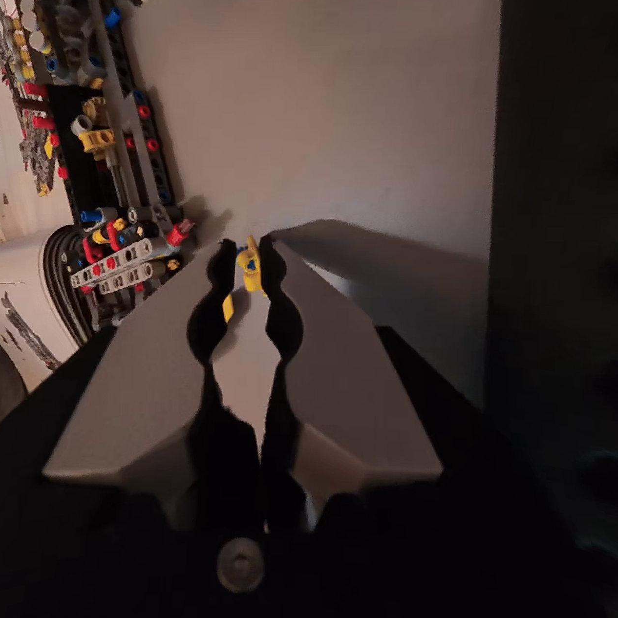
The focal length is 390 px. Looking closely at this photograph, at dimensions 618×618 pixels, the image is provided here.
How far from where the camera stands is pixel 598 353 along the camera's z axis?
90mm

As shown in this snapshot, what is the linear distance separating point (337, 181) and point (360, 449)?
0.301ft

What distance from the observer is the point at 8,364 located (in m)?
0.361

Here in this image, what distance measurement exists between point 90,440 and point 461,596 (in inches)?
2.30

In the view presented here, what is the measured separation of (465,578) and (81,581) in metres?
0.047

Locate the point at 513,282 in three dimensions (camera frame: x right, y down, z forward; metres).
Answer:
(0.044, -0.006, 0.096)

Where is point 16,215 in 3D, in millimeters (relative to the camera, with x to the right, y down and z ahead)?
(-239, -77, 283)

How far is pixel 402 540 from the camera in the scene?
60 millimetres

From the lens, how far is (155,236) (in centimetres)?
16.3

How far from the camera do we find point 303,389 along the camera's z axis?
8.1 cm

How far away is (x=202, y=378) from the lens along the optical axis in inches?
3.12

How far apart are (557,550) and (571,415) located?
0.131 ft

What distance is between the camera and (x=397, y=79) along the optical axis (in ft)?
0.381

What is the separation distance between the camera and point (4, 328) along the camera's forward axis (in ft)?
0.966

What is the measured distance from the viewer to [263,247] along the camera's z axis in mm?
133

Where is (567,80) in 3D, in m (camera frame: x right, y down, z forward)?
(0.048, -0.044, 0.082)
